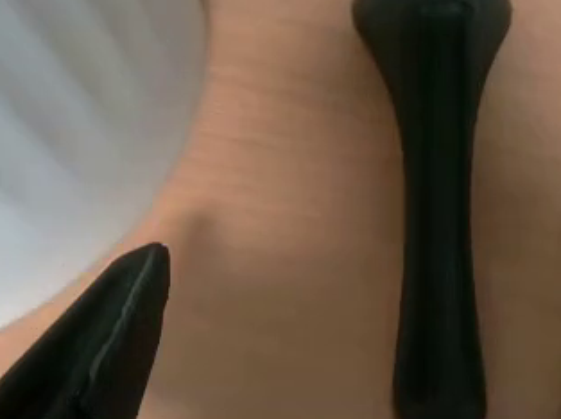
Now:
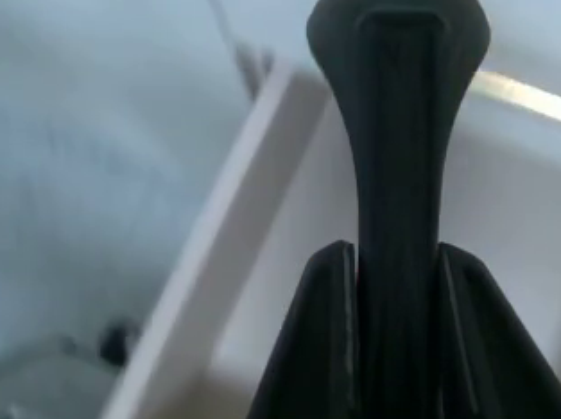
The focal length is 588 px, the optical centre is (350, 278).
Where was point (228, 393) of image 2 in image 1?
out of view
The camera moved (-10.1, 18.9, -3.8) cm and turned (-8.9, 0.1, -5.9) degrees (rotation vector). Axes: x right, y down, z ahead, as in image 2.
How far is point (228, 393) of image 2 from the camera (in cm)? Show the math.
In image 1: out of view, so can't triangulate
Estimated depth ≈ 56.5 cm
